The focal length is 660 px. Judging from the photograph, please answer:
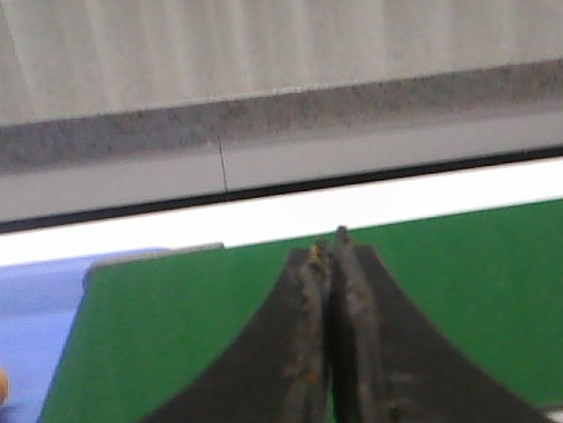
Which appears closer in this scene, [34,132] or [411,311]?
[411,311]

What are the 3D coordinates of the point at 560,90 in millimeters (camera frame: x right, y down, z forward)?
(246, -105, 562)

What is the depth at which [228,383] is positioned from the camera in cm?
7.7

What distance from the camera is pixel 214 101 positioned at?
21.24 inches

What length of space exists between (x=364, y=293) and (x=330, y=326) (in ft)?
0.055

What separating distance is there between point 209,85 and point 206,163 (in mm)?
68

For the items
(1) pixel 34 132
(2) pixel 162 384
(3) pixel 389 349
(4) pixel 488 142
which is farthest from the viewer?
(4) pixel 488 142

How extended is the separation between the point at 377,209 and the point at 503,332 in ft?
0.817

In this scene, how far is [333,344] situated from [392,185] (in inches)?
18.79

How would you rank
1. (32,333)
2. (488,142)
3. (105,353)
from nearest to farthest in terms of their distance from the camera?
(105,353) < (32,333) < (488,142)

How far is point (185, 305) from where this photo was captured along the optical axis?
34.8cm

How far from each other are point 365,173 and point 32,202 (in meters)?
0.288

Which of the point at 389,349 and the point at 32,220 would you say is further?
the point at 32,220

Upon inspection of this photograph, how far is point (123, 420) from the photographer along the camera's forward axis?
29.0cm

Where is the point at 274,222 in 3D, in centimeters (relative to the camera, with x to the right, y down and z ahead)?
(-0.6, 0.9, 54.4)

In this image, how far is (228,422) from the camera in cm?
6.9

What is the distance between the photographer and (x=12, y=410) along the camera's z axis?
15.59 inches

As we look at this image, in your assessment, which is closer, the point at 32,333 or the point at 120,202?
the point at 32,333

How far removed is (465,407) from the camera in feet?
0.231

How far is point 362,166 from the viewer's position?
0.593m

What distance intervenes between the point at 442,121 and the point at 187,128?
0.222 m

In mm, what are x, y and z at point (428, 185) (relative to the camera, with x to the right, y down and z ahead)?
(128, -22, 567)

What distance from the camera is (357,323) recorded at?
0.092 m
